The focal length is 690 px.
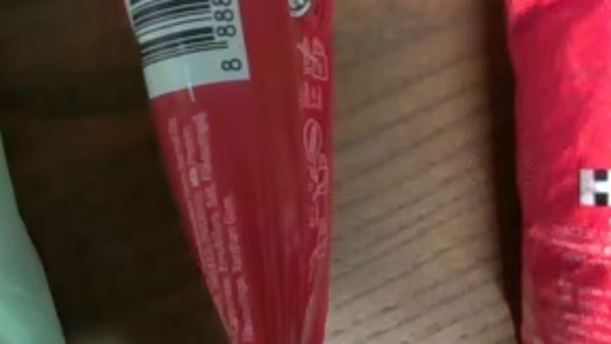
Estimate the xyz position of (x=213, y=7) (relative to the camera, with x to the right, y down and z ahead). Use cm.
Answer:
(-1.1, -1.9, 8.0)

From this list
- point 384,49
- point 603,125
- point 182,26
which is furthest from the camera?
point 384,49

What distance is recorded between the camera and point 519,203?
13.3 cm

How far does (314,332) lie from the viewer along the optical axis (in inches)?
3.37

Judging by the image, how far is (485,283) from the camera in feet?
0.43

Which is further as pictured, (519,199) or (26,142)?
(519,199)

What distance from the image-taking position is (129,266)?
0.11 metres

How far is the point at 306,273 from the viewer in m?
0.08

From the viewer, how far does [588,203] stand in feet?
0.34

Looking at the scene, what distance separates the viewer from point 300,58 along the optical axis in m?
0.08

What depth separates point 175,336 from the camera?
0.382ft

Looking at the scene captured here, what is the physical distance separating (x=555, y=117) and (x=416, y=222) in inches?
1.28

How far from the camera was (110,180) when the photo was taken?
112 mm

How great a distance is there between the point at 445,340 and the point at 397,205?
2.8 centimetres

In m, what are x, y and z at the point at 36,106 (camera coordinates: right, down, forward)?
(-0.043, -0.011, 0.108)

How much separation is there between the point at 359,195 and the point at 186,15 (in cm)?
5.5

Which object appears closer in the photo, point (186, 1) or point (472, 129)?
point (186, 1)

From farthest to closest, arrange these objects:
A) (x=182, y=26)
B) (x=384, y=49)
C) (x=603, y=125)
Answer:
(x=384, y=49) → (x=603, y=125) → (x=182, y=26)

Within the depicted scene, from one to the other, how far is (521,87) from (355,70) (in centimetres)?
2.8

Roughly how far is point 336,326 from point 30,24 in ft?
0.24

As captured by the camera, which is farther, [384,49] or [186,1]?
[384,49]

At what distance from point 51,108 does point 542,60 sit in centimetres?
7.8

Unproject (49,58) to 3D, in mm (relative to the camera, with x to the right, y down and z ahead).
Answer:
(-41, -18, 108)
